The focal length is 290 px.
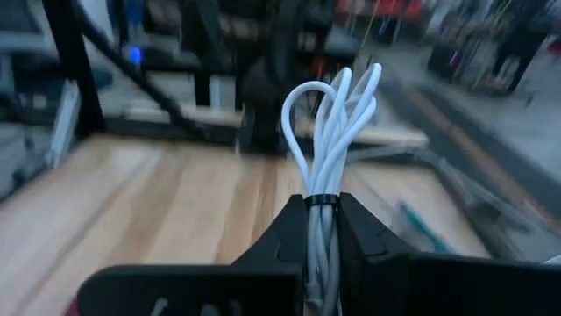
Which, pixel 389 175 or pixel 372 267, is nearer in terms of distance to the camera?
pixel 372 267

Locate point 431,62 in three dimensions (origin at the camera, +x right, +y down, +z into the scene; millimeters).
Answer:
(2386, -1554, 4525)

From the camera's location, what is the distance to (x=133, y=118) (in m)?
0.619

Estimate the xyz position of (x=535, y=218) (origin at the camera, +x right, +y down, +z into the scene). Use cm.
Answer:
(42.6, 10.1, 47.3)

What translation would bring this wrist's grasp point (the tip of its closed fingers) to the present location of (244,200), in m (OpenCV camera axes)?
(-0.077, 0.050, 0.351)

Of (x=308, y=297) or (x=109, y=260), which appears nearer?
(x=308, y=297)

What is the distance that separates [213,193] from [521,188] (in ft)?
8.454

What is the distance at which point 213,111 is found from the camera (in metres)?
0.722

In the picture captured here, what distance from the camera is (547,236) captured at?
446 mm

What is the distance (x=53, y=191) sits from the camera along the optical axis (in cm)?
43.0

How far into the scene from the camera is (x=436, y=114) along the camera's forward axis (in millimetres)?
3242

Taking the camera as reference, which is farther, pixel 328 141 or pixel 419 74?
pixel 419 74

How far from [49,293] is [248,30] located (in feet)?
1.186

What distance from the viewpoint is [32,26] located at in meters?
1.617

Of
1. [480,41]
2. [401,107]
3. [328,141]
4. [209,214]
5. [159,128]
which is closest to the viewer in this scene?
[328,141]

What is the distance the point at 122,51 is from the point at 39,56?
4.561ft

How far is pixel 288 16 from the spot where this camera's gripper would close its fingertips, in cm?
23.0

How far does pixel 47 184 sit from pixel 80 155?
85 millimetres

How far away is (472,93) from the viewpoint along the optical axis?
4079 mm

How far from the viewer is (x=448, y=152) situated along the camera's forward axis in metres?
0.624

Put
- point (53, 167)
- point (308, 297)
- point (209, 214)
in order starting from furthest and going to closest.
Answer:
1. point (53, 167)
2. point (209, 214)
3. point (308, 297)

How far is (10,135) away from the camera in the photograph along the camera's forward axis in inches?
21.45

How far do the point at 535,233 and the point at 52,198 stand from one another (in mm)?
753

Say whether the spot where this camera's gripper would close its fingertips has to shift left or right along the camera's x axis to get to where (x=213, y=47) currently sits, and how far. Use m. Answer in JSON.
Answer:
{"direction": "left", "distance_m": 0.073}

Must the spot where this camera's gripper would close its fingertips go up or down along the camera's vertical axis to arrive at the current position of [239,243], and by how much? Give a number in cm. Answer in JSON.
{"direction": "down", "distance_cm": 9.8}

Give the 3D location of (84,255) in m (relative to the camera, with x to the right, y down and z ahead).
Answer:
(-0.249, 0.121, 0.345)

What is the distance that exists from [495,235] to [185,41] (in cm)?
51.2
